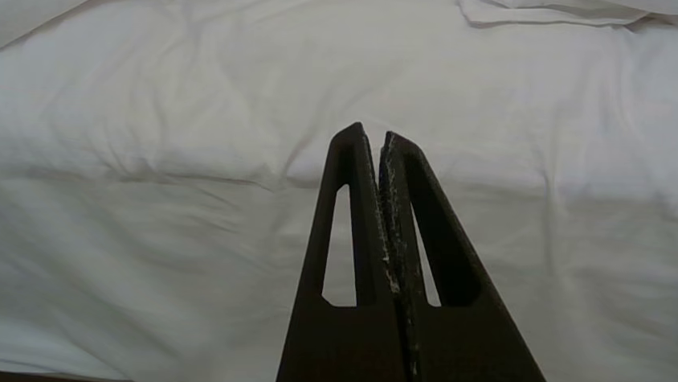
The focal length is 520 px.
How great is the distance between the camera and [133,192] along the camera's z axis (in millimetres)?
334

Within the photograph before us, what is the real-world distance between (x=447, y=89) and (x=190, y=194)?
0.171 meters

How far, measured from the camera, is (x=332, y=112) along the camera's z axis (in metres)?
0.310

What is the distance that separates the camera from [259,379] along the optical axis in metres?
0.423

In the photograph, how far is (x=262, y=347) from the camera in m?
0.407

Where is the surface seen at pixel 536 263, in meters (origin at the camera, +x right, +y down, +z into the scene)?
(0.119, 0.043, 0.315)

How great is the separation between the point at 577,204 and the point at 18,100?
346 millimetres

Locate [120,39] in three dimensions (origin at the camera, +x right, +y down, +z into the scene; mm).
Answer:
(-147, -102, 347)

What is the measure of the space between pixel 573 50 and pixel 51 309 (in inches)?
17.28

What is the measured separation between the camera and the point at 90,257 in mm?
373

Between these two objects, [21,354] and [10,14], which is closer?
[10,14]

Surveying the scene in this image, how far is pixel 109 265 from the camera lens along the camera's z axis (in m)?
0.375

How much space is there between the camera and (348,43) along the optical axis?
329 mm

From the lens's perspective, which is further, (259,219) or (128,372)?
(128,372)

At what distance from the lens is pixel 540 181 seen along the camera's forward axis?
291mm

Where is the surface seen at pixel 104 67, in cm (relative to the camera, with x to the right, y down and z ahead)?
(-15.2, -8.0, 33.5)

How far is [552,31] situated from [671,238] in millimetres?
143

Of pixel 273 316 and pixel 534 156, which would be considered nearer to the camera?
pixel 534 156

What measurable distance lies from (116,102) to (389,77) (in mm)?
171

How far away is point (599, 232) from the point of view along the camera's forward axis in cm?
29.7

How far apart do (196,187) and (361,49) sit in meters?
0.135
